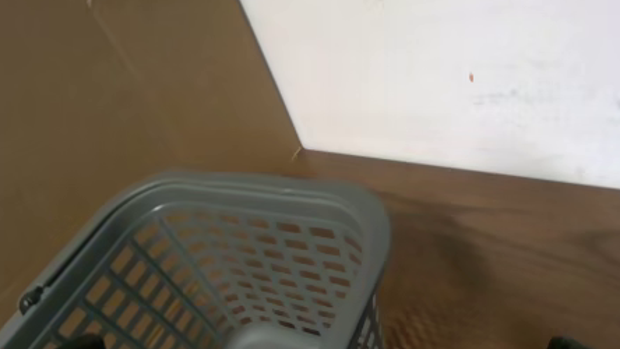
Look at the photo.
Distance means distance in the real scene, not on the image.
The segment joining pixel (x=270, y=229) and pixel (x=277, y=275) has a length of 8 cm.
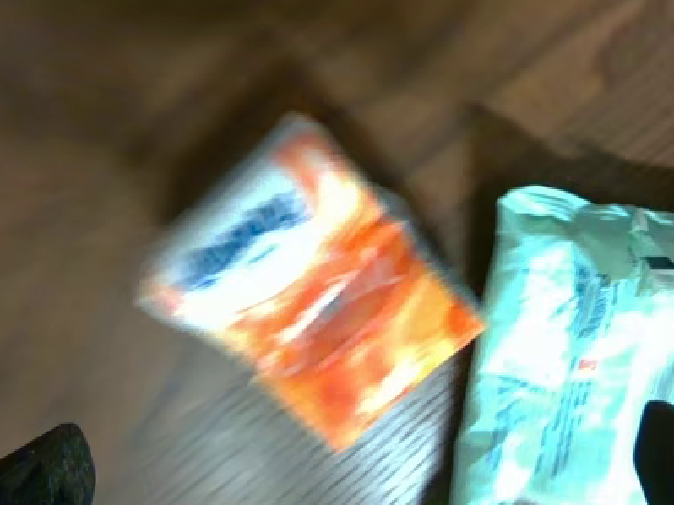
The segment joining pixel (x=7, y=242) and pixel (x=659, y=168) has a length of 20 cm.
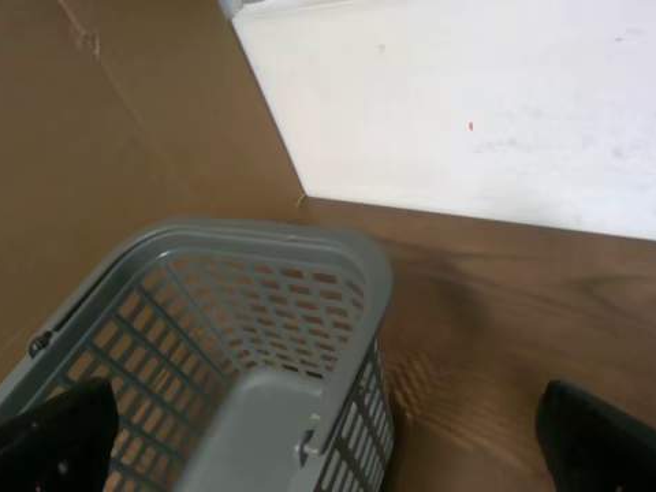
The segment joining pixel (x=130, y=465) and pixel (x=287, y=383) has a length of 20 cm.
